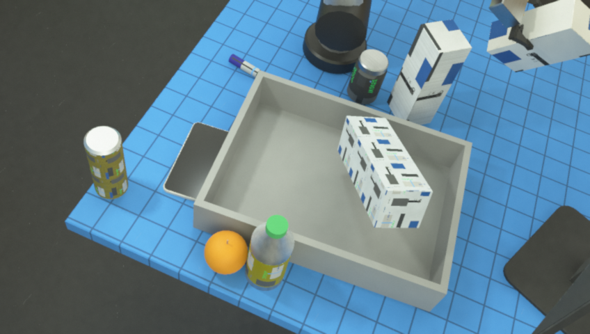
Relative to the camera, point (284, 90) sits at a depth of 1.07 meters.
The phone @ (195, 161) has a depth from the camera of 1.01 meters.
Point (463, 60) is more remote from the camera than the bottle @ (269, 253) by 0.19 meters.
As far as I can tell, the box @ (428, 71) is 1.00 meters from the camera.
The distance from the camera to point (21, 209) minus the distance to point (339, 222) comes out to 0.94 meters.
